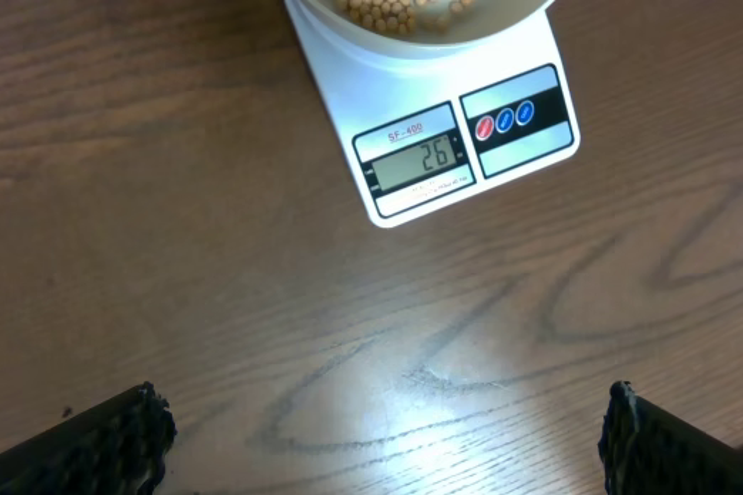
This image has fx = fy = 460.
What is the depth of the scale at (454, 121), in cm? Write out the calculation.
Actual size ≈ 15.0 cm
Edges: (331, 117), (551, 31)
Apparent size = √((551 - 331)² + (117 - 31)²) = 236 px
Depth = focal length · actual size / apparent size = 460 · 15.0 / 236 = 29.2 cm
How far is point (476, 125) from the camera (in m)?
0.294
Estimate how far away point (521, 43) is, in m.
0.290
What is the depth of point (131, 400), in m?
0.086
